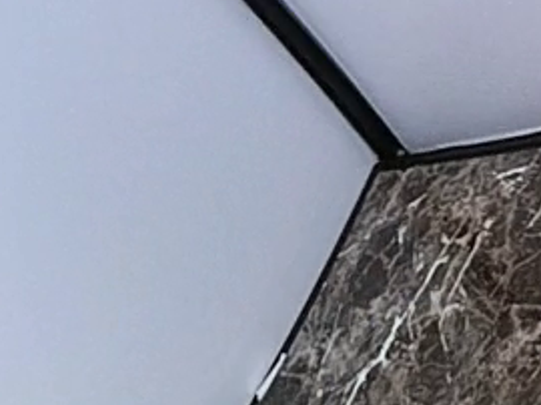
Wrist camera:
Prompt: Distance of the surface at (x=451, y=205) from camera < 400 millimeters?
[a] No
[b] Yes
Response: [a] No

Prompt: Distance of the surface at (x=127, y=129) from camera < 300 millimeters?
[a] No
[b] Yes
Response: [a] No

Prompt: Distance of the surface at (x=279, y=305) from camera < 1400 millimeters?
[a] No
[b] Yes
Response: [b] Yes

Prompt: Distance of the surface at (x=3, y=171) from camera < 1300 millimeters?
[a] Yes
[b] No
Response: [a] Yes

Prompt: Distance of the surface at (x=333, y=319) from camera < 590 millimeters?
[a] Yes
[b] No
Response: [b] No

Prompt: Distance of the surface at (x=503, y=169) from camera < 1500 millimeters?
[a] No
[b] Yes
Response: [b] Yes

